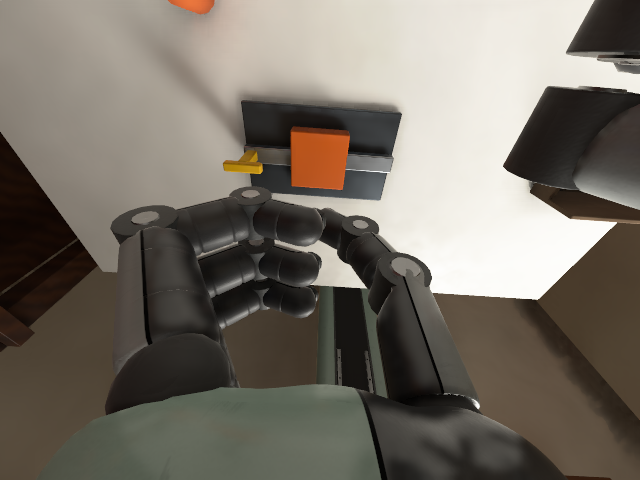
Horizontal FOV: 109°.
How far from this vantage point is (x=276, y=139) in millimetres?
277

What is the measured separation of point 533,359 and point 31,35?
207.2cm

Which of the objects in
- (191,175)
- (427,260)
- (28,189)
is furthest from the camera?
(28,189)

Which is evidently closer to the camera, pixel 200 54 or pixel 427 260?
pixel 200 54

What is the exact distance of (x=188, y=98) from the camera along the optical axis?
260 millimetres

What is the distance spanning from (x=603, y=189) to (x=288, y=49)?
27.4 cm

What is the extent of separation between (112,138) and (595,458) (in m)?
1.934

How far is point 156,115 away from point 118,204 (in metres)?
0.164

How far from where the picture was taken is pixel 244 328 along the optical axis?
4.466 feet

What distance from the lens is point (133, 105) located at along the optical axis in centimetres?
26.6

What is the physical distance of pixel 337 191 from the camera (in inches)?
12.44

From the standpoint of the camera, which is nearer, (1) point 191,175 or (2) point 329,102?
(2) point 329,102

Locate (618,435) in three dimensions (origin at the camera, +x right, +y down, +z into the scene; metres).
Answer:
(1.379, 0.903, 1.065)

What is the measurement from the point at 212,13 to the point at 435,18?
20.9cm

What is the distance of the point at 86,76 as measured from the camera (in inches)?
9.83

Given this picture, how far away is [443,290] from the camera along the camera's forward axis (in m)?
0.446

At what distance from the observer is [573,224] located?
34.7 centimetres

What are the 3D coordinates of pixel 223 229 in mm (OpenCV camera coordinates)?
(-33, -4, 79)

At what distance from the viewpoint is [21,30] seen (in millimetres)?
228

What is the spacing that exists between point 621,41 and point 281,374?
1369mm

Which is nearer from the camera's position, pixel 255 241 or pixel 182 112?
pixel 255 241

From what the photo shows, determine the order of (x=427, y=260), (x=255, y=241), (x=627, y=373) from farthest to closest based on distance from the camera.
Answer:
(x=627, y=373), (x=427, y=260), (x=255, y=241)

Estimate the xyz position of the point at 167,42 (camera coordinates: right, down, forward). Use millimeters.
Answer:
(-152, -197, 230)
